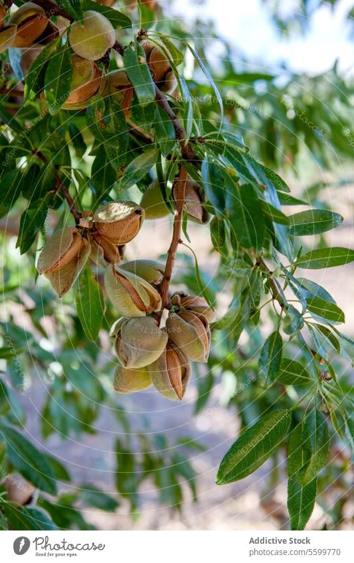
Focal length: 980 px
How far does the camera sit from the dried brown husk seen at (171, 373)?
Answer: 597 millimeters.
Let me check the distance from the green leaf seen at (314, 445) to the dried brown husk seen at (171, 373).
Answer: 98 millimeters.
What's the z-distance of the narrow lanceolate leaf seen at (295, 488) from the camera?
Answer: 607 millimeters.
Looking at this photo, what's the depth of the green leaf seen at (314, 445)?
Answer: 599 millimeters.
From where this photo was taken, how far away is point (58, 63)?
Answer: 594 millimeters.
Which is nearer to the camera, would you say: point (147, 95) or point (325, 219)?
Answer: Point (147, 95).
Tell me how far into the scene point (210, 164) sits, measured from the camera.
Answer: 566 millimeters.
What is the Euclidean distance between the narrow lanceolate leaf seen at (295, 488) and point (147, 95)?
Answer: 256 millimeters.
